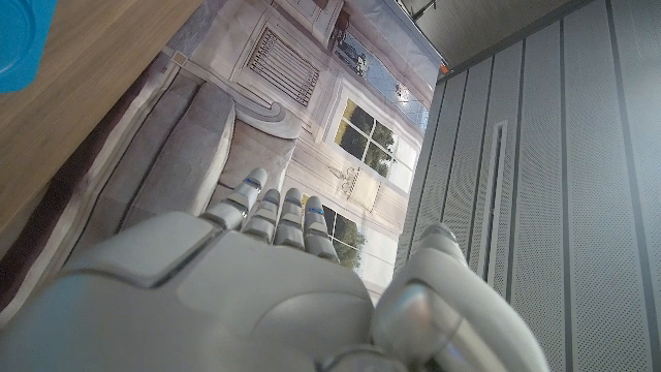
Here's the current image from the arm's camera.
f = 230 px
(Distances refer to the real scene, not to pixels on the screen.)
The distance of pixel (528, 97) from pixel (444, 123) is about 47.5cm.
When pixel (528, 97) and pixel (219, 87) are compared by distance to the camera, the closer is pixel (219, 87).
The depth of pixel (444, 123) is 162.3cm.
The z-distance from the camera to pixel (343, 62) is 75.1cm.
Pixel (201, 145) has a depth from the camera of 52.1cm.
